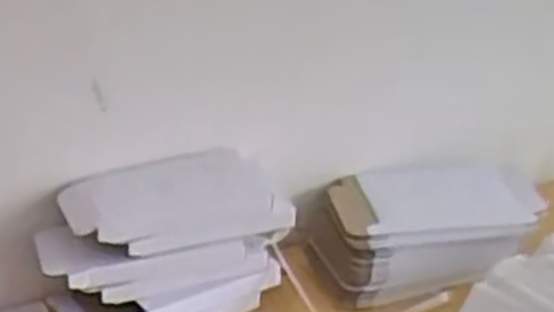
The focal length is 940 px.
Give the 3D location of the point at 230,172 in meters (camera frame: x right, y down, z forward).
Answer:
(-0.037, 0.013, 0.752)

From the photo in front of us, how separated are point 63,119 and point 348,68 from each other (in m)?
0.244

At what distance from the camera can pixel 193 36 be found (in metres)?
0.825

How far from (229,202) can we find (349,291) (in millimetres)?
123

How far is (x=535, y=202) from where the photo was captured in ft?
2.683

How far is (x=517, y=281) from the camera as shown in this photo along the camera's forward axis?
0.703 m

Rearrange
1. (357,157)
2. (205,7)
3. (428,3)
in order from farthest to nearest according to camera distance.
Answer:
(357,157)
(205,7)
(428,3)

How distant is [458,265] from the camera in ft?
2.529

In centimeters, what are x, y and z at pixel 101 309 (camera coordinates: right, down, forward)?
(-13.3, 11.6, 70.5)

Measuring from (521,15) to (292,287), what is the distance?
0.899 feet

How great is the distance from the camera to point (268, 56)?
81.9cm

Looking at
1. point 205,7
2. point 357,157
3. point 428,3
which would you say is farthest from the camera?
point 357,157

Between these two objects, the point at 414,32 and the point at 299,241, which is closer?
the point at 414,32

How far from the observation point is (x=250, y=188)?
0.737 m

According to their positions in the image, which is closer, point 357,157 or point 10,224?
point 10,224

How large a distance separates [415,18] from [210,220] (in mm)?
220

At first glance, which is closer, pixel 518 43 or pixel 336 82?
pixel 518 43

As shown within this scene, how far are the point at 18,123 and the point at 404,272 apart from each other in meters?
0.326

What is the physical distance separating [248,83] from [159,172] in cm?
15.0

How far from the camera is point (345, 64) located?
31.60 inches

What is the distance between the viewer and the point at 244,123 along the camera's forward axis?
905 millimetres

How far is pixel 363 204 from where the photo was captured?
81.8 cm

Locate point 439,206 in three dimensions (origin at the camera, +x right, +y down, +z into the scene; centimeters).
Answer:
(14.4, 4.5, 83.9)
